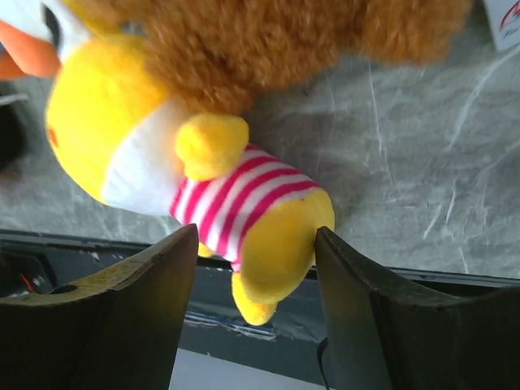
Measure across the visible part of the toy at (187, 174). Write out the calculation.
True size ≈ 15.5 cm
Opposite edges: (60, 71), (306, 271)
Size in pixels = √((306 − 60)² + (271 − 71)²) = 317 px
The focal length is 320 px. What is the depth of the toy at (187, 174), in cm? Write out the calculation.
Distance from the camera = focal length × true size / size in pixels = 320 × 15.5 / 317 = 15.6 cm
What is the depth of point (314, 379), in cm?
28.1
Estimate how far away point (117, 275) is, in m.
0.087
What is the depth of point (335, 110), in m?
0.184
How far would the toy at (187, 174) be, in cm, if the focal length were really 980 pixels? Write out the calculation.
Distance from the camera = focal length × true size / size in pixels = 980 × 15.5 / 317 = 47.9 cm
